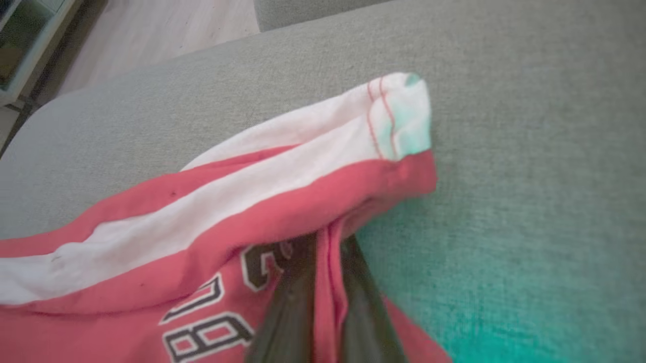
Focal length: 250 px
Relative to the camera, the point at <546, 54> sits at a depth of 0.09 m.
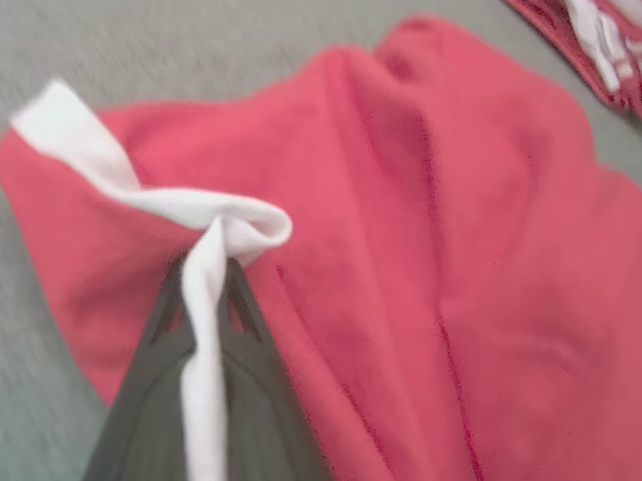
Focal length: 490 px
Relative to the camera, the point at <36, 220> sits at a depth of 0.09 m.
